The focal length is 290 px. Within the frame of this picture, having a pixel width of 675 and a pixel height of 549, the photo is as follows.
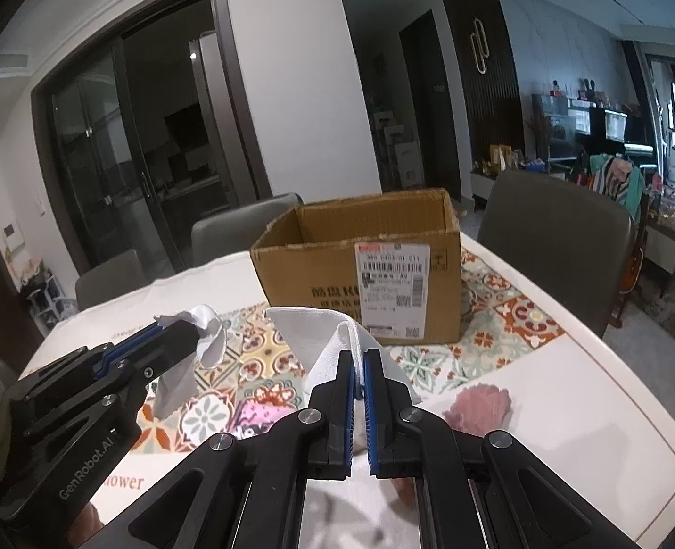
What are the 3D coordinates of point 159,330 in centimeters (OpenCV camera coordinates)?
(-9.1, 2.7, 12.6)

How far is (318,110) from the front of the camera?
1337 mm

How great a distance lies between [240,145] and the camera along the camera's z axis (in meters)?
1.436

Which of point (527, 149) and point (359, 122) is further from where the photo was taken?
point (527, 149)

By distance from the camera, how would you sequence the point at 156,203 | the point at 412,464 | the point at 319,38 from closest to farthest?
the point at 412,464 < the point at 319,38 < the point at 156,203

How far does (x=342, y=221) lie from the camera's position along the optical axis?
0.433 m

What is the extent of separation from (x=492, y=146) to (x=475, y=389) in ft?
8.312

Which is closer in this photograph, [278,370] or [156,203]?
[278,370]

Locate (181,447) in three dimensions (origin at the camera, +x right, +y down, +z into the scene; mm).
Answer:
(-195, 208, 273)

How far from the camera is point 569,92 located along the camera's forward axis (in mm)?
1959

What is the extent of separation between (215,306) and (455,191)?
9.700 ft

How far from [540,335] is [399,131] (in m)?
3.815

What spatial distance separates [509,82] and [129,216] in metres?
3.322

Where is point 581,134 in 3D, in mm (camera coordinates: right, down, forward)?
(2726, -1640, 2132)

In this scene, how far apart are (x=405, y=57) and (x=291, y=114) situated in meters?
2.475

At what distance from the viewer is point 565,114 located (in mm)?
2026

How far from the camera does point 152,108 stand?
2.709 meters

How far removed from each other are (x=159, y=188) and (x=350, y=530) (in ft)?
13.914

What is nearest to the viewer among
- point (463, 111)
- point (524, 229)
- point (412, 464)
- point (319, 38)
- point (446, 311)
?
point (412, 464)

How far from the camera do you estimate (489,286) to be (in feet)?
1.337

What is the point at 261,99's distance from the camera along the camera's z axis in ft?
4.147

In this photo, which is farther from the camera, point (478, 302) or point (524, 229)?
point (524, 229)

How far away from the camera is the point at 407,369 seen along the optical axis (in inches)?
12.50
